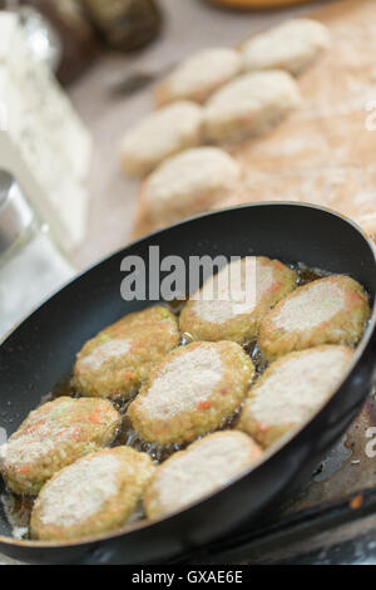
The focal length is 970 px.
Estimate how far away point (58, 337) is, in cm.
67.6
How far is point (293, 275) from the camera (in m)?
0.635
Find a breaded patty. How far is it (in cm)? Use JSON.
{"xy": [192, 392], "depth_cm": 57.2}
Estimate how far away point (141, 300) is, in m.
0.692
